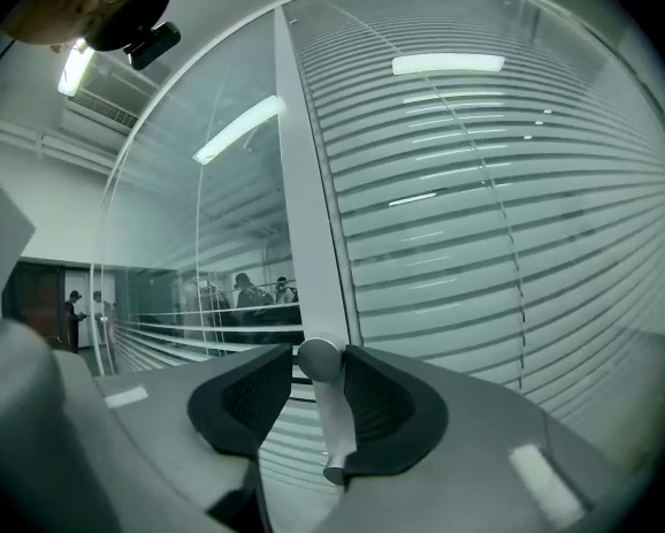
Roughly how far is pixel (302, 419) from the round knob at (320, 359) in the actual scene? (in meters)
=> 0.103 meters.
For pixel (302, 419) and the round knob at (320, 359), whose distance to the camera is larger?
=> Pixel (302, 419).
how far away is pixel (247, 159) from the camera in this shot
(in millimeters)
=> 199 millimeters.
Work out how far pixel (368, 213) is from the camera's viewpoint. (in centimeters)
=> 14.7 centimeters.
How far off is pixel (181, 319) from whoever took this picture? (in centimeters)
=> 22.6 centimeters.
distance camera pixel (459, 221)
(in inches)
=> 4.9 inches.
